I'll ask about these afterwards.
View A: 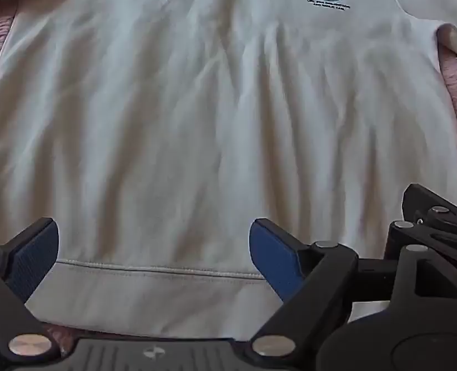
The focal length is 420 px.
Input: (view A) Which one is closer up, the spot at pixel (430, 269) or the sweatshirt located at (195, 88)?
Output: I'd say the spot at pixel (430, 269).
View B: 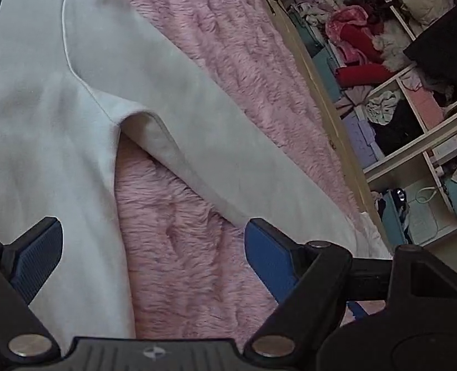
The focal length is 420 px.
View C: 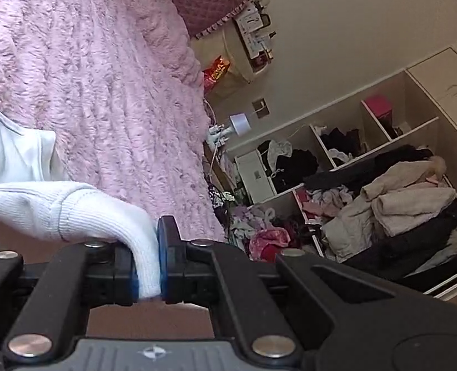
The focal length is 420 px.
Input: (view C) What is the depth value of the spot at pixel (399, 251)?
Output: Estimated at 2225 mm.
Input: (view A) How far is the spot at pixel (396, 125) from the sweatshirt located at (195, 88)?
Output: Approximately 208 mm.
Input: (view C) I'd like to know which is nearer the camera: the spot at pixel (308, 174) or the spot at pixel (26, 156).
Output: The spot at pixel (26, 156) is in front.
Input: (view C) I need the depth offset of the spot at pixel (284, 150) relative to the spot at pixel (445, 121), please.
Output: The gap is 506 mm.
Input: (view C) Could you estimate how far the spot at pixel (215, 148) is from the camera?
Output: That's 1805 mm.
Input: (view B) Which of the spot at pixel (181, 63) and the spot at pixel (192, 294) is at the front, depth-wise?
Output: The spot at pixel (192, 294).
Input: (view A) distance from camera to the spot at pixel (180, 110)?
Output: 360 mm or so.
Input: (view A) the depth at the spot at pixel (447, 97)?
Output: Maybe 424 mm.
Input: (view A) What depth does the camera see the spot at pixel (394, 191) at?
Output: That's 367 mm.
